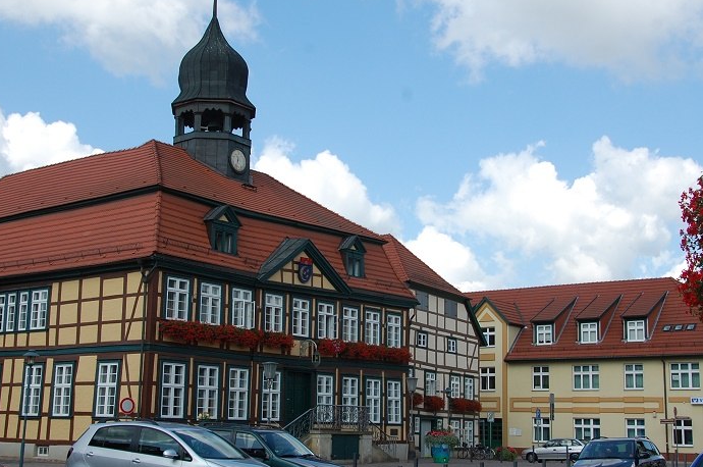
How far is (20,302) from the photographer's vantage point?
38.1m

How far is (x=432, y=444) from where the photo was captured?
4755 cm

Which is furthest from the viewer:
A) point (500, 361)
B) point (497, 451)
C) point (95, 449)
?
point (500, 361)

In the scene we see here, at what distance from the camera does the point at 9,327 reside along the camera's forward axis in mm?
38203

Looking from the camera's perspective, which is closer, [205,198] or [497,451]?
[205,198]

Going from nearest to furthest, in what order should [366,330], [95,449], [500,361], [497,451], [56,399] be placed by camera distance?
[95,449]
[56,399]
[366,330]
[497,451]
[500,361]

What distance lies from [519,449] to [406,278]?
51.1ft

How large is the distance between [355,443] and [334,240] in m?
9.19

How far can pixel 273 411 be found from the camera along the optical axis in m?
38.9

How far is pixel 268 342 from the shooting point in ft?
126

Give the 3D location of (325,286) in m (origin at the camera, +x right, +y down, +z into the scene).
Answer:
(-1.05, 2.12, 41.69)

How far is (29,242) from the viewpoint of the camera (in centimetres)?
3914

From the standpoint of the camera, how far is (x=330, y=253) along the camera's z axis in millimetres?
43435

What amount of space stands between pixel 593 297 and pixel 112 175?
34.1 m

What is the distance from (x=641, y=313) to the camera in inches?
2300

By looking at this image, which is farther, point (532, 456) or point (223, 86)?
point (532, 456)

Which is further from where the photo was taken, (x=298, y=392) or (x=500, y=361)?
(x=500, y=361)

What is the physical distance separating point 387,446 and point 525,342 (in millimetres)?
22601

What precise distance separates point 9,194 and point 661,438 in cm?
3546

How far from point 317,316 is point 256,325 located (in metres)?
3.58

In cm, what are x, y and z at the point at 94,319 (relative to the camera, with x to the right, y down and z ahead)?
(-888, 297, 3554)

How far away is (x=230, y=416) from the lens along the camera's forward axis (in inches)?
1459

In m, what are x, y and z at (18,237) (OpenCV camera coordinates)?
(-12.88, 0.14, 39.82)
